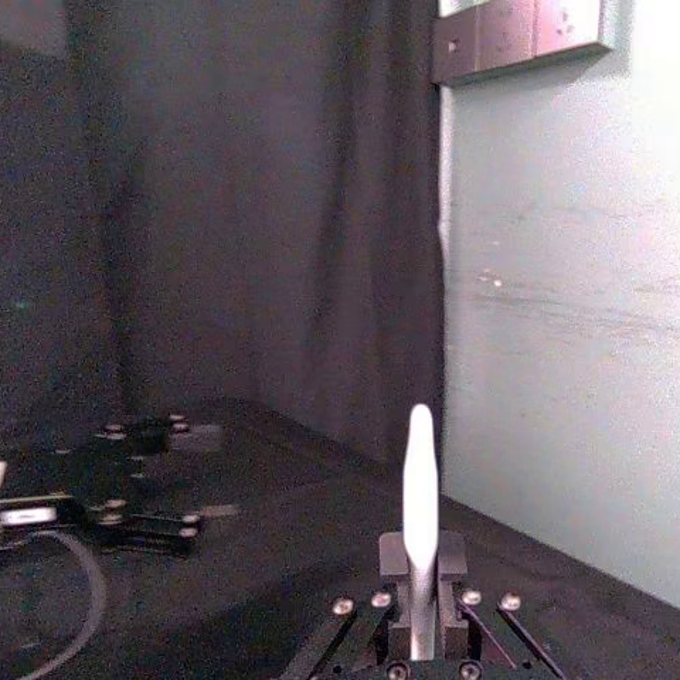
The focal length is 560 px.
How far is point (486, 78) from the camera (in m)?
0.800
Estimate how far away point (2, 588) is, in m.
0.410
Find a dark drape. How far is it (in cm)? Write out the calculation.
Location: (261, 131)
Endpoints: (103, 233), (435, 225)
Span in the image = √((435 − 103)² + (233 − 225)²) = 332 px
True span ≈ 47.1 cm
Distance from the camera = focal length × true span / span in the image = 560 × 47.1 / 332 = 79.4 cm
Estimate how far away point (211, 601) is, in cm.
40.6
